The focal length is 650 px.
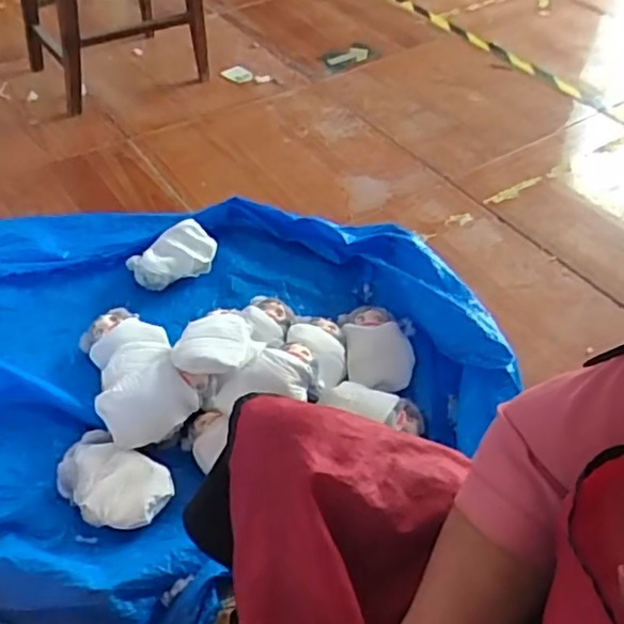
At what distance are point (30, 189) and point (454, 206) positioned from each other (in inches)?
40.00

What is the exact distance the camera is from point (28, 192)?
1558 mm

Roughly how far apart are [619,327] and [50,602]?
3.528 ft

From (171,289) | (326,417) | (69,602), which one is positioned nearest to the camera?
(326,417)

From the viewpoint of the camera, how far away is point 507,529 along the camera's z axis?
419mm

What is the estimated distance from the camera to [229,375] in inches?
41.72

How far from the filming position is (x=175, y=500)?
985mm

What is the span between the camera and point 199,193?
5.182ft

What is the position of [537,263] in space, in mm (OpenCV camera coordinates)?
(500, -108, 1444)

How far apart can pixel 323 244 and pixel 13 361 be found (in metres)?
0.645

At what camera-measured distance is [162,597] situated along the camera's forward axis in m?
0.883

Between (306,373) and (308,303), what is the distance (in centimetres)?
26.5

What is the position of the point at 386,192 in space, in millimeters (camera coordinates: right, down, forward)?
(183, -294, 1609)

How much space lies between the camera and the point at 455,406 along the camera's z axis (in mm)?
1114

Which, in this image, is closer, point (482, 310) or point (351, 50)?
point (482, 310)

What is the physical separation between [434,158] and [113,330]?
0.962 meters

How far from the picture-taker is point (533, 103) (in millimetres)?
1933

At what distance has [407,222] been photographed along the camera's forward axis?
1.534m

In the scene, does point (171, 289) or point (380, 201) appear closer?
point (171, 289)

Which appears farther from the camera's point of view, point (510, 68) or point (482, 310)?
point (510, 68)

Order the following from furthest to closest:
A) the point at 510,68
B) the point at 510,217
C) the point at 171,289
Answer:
the point at 510,68 → the point at 510,217 → the point at 171,289

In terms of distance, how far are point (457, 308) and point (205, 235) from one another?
538mm

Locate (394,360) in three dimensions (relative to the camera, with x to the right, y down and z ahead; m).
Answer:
(0.149, 0.088, 1.174)
